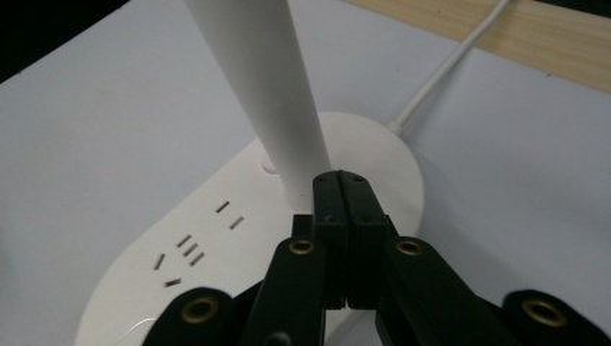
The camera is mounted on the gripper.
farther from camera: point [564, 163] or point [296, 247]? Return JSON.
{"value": "point [564, 163]"}

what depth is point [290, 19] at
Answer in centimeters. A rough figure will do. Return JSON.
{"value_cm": 8}

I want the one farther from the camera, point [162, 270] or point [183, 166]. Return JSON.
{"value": "point [183, 166]"}

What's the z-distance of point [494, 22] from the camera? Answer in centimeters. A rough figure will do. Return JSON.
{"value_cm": 24}

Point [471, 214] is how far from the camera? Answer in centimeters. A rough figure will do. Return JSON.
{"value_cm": 16}

